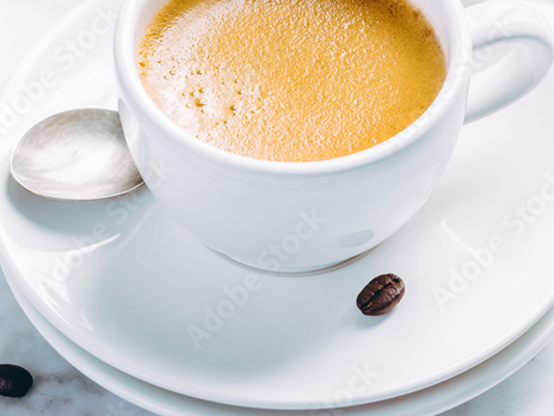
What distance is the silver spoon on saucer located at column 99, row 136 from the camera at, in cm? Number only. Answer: 42.4
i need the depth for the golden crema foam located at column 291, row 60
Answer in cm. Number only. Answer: 40.7
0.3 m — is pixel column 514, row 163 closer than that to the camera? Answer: No.
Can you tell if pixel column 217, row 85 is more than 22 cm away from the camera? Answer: Yes.
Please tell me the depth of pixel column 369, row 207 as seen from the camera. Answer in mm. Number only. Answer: 383
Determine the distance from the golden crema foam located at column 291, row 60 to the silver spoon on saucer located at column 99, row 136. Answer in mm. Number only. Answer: 48
